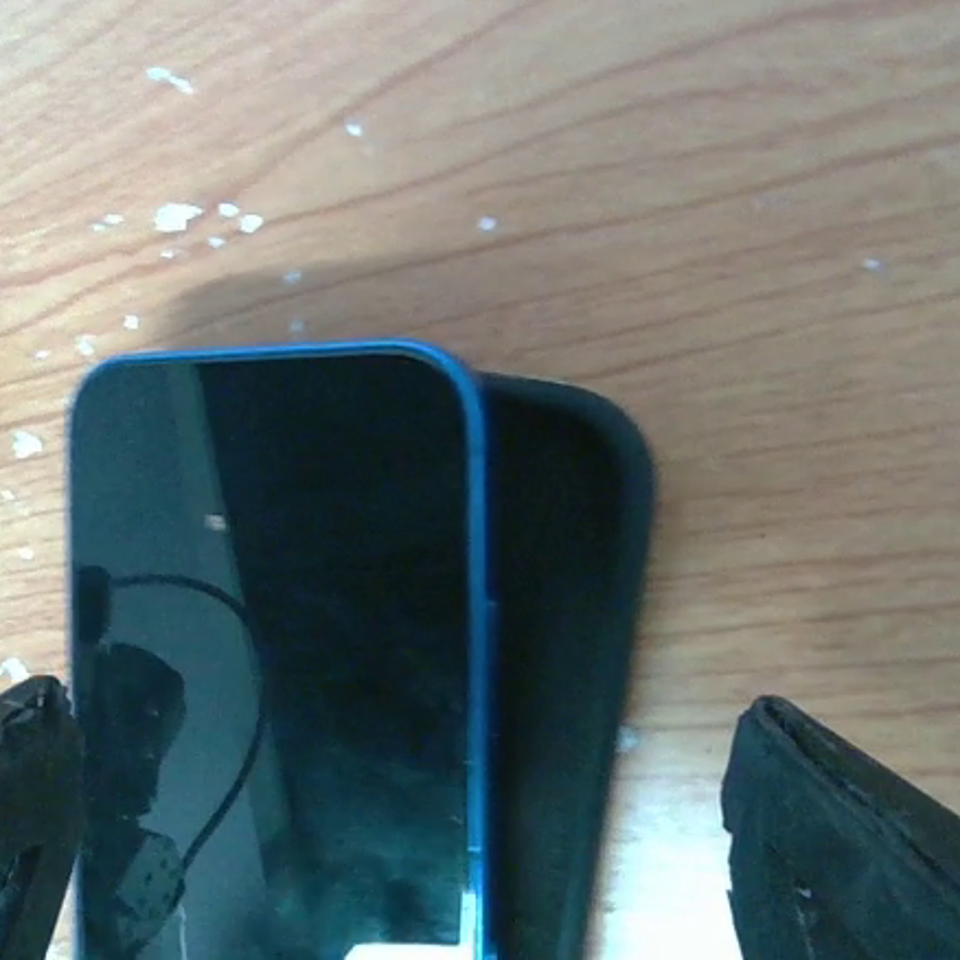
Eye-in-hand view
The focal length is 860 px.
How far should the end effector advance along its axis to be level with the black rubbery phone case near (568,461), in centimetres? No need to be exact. 3
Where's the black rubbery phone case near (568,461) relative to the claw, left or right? right
